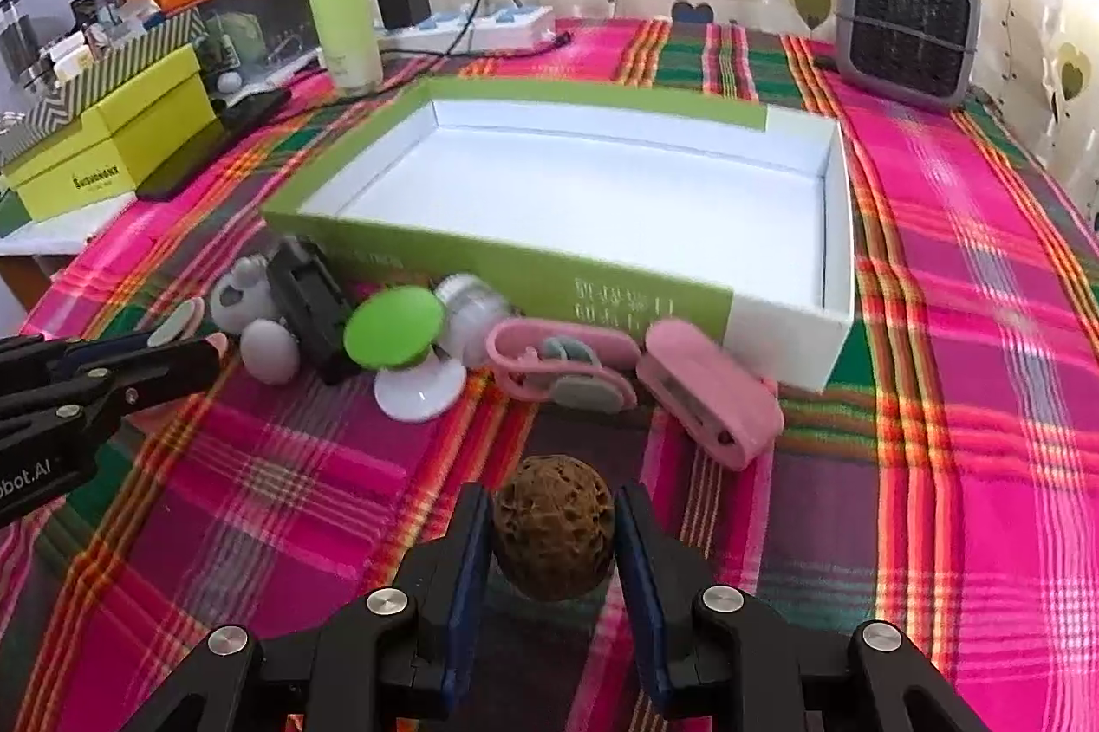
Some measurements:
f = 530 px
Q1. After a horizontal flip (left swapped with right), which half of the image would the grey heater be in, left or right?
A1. left

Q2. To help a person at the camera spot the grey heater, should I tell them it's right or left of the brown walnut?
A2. right

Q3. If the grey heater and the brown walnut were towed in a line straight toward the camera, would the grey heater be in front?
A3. no

